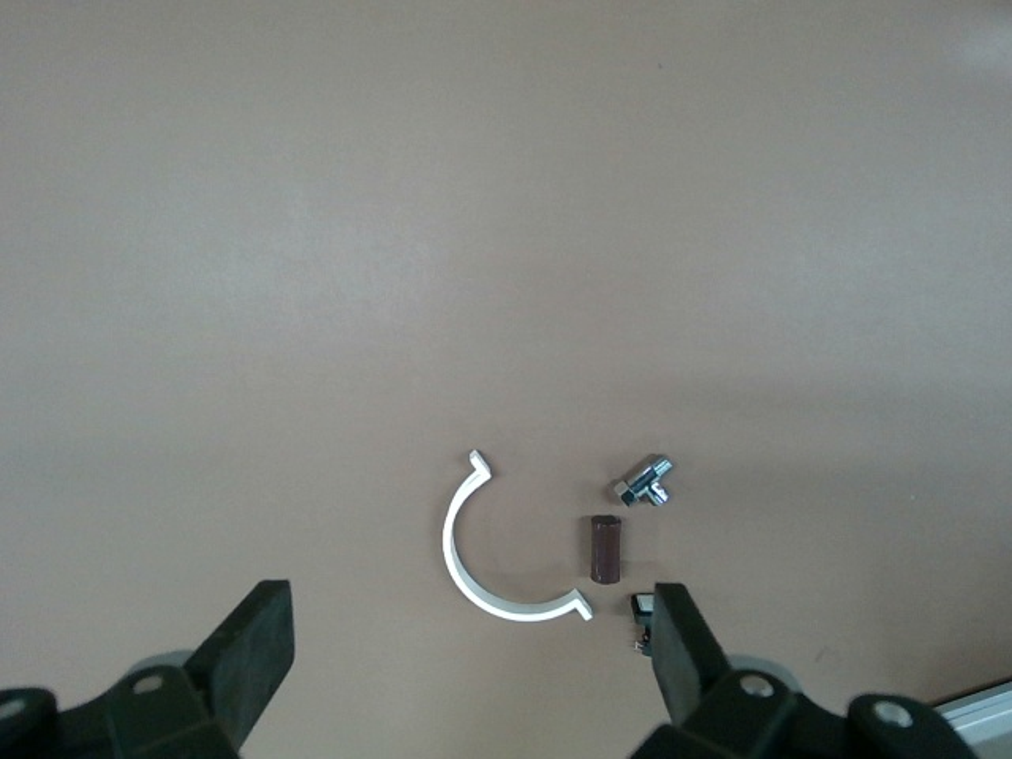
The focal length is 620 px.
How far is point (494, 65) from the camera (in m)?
0.567
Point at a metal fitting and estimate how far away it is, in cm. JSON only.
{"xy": [649, 481], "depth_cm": 58.7}
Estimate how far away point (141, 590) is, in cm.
62.5
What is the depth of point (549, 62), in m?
0.566
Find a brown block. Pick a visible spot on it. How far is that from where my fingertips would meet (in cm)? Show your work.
Where the fingertips would meet: at (472, 618), depth: about 16.4 cm
Brown block: at (603, 546), depth: about 59.5 cm
Forward = object depth - fingertip depth = 59.5 - 16.4 = 43.1 cm
Right of the fingertips: about 10.0 cm
Down from the fingertips: about 9.3 cm
Straight-line distance = sqrt(forward^2 + right^2 + down^2) = sqrt(43.1^2 + 10.0^2 + 9.3^2) = 45.2 cm
